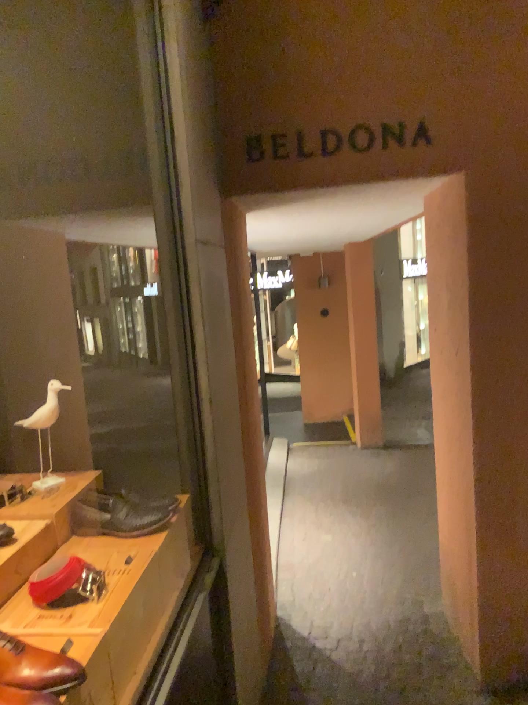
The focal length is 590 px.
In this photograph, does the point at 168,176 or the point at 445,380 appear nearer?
the point at 168,176

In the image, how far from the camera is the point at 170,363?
1.82 meters

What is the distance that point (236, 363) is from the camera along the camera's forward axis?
2307 mm

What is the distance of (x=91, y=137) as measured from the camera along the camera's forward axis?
1762mm

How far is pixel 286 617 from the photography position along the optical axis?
122 inches

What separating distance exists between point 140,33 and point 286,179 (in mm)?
759

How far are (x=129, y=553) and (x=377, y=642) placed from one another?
73.3 inches

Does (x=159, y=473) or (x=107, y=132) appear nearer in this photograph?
(x=107, y=132)

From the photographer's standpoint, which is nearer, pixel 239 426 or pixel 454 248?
pixel 239 426

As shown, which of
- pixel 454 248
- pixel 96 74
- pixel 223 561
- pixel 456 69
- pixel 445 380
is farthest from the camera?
pixel 445 380

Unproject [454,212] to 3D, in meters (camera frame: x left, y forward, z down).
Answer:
(-0.81, 2.48, -0.56)

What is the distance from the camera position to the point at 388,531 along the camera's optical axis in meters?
4.29

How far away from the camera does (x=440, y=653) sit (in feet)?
8.87

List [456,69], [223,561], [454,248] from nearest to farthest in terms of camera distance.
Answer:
[223,561]
[456,69]
[454,248]

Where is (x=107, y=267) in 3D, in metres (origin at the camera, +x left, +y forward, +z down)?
(0.48, 1.81, -0.24)

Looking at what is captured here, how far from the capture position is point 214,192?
2170 mm

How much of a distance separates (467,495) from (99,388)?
1.56 m

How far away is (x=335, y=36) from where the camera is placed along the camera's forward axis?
2.17 meters

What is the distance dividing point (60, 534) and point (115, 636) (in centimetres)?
39

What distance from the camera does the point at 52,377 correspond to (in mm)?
1877

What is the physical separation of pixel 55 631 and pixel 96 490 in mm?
629

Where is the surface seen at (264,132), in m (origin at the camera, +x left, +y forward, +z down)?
(0.00, 2.23, -0.81)

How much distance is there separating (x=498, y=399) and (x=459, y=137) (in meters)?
0.99
